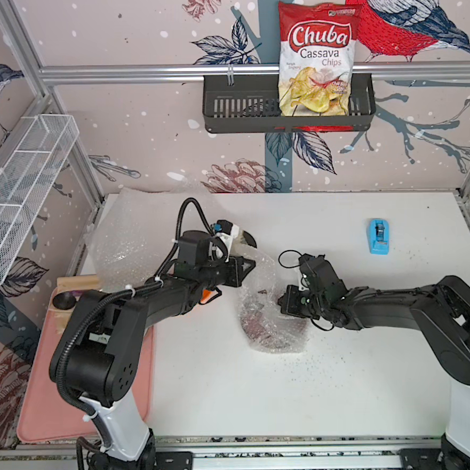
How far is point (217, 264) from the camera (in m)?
0.838
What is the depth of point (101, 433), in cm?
55.5
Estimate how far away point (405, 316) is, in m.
0.589
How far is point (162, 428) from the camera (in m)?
0.813
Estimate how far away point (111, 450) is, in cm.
60.9
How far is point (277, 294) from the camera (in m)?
0.947
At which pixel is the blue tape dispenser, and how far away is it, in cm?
(380, 233), 108.1 cm
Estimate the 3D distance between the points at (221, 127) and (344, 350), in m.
0.605
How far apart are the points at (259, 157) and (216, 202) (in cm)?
19.4
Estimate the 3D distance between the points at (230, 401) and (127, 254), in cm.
45.2
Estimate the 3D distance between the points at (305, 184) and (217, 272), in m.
0.530
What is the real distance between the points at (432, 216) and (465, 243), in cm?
11.9
